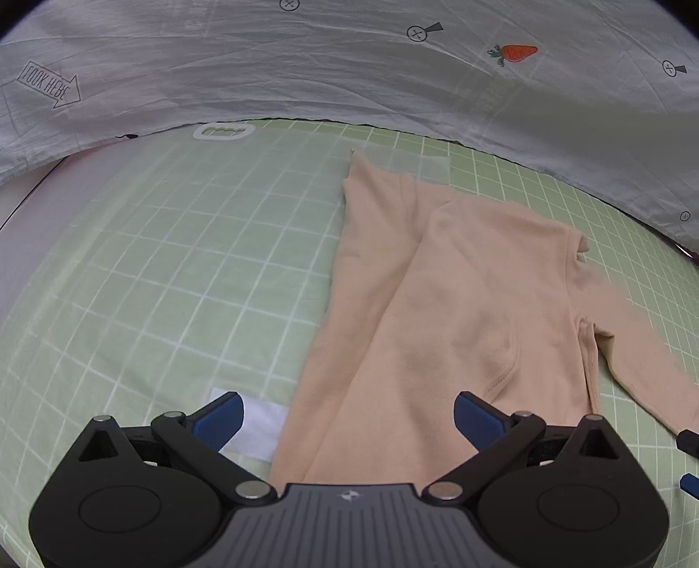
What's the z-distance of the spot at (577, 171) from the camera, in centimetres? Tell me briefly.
Along the camera's viewing axis, the spot at (577, 171) is 41.7 cm out.
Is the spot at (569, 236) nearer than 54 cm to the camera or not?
yes
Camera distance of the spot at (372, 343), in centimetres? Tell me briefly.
The depth of the spot at (372, 343) is 21.7 cm.
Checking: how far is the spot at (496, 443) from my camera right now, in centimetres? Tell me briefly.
Seen from the camera, the spot at (496, 443) lies at a depth of 7.6 cm.
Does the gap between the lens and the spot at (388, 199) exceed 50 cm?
no
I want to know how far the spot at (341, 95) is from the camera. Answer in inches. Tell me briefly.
From where the picture was taken, the spot at (341, 95) is about 16.5 in away.
